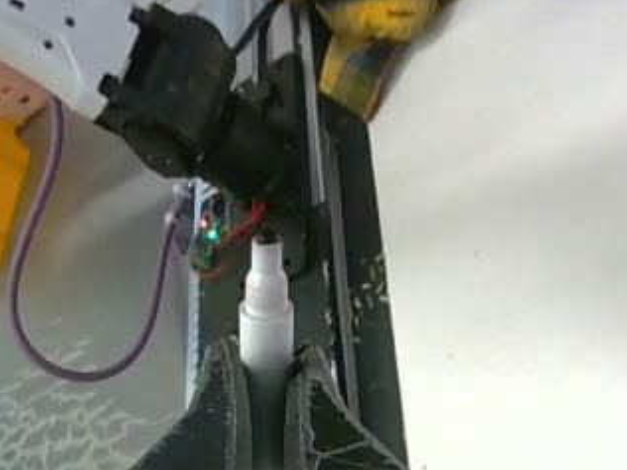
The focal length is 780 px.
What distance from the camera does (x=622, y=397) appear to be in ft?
1.132

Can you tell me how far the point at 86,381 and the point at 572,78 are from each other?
1.382ft

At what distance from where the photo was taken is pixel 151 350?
0.573 metres

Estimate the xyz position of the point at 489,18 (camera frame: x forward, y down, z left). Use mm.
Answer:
(494, -135, -109)

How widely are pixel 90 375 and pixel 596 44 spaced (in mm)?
433

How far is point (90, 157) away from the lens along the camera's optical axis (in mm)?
771

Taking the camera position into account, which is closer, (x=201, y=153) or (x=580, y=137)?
(x=580, y=137)

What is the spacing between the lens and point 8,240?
803 millimetres

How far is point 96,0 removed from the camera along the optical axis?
1.441ft

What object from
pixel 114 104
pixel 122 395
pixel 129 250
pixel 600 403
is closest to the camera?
pixel 600 403

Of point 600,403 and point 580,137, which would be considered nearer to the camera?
point 600,403

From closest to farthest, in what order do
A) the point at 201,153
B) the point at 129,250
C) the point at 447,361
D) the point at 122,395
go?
1. the point at 447,361
2. the point at 201,153
3. the point at 122,395
4. the point at 129,250

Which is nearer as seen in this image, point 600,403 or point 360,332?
point 600,403

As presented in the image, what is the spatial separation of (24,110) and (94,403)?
0.421 m

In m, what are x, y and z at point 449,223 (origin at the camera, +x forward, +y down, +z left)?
(0.448, -0.006, -0.077)

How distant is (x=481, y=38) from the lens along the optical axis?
492mm

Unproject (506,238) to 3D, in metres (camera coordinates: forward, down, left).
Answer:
(0.419, 0.002, -0.103)

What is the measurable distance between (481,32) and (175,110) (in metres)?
0.197

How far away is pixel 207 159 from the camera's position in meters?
0.502

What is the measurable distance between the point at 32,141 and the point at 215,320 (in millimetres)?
440

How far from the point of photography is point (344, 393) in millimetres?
447

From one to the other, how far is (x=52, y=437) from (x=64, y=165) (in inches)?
12.04

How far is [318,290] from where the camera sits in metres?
0.487
